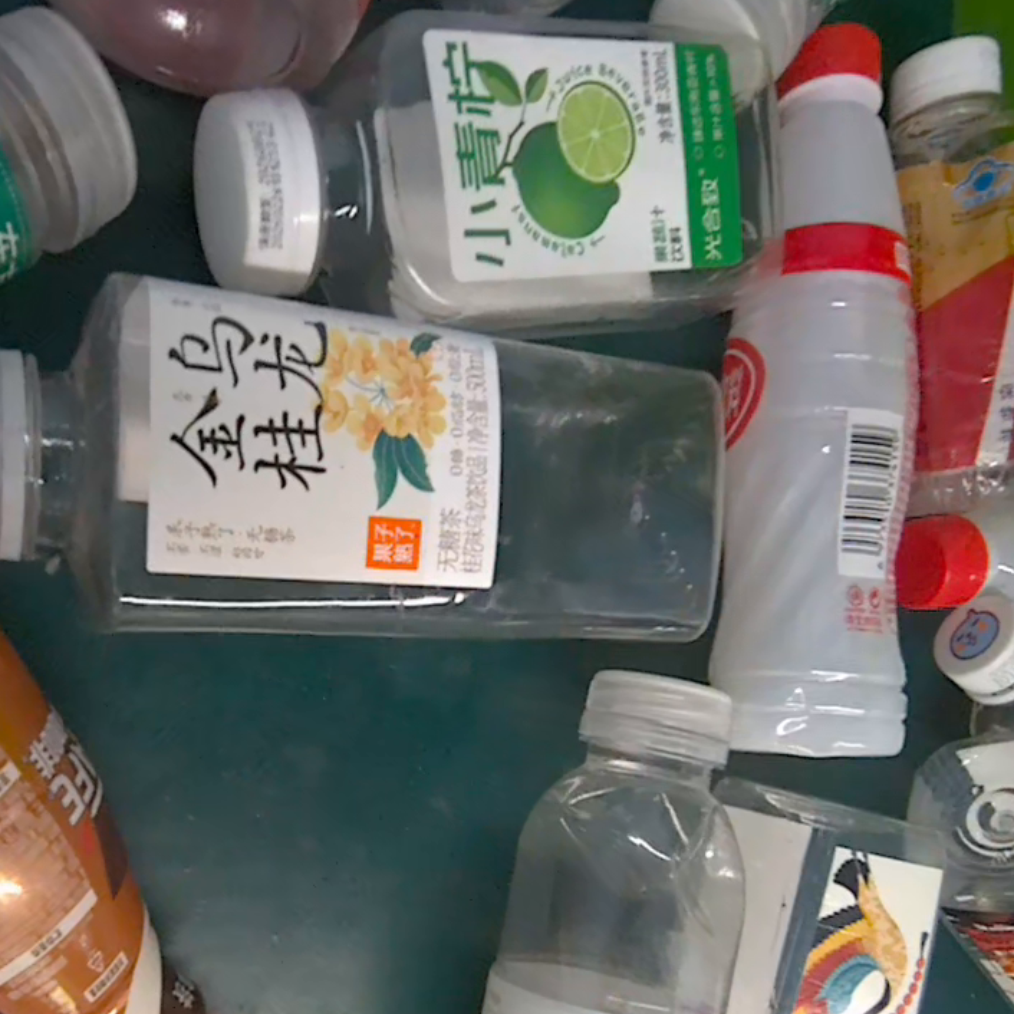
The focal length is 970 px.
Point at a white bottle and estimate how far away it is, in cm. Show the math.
Location: (820, 329)
Endpoints: (805, 754), (822, 30)
Size in pixels = √((822 - 805)² + (754 - 30)²) = 724 px
True size ≈ 19.3 cm
Depth = focal length · true size / size in pixels = 970 · 19.3 / 724 = 25.9 cm
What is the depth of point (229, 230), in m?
0.214
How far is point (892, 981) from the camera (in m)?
0.272
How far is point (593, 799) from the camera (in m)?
0.258
